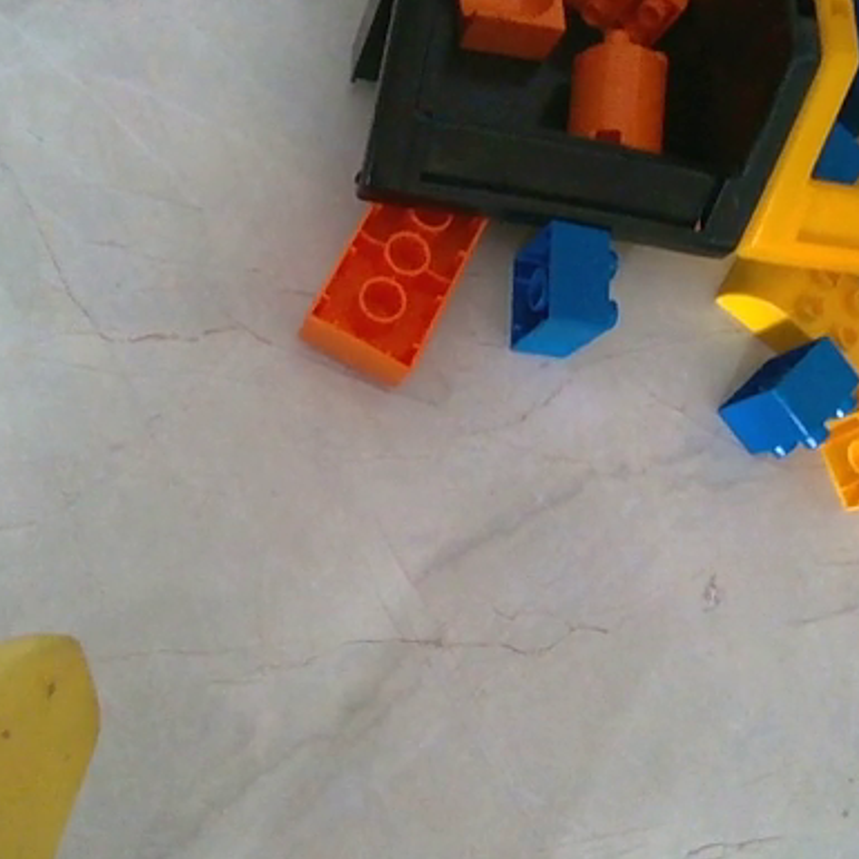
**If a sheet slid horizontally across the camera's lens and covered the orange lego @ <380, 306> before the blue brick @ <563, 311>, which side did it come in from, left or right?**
left

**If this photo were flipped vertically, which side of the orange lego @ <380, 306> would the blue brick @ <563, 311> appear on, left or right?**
right

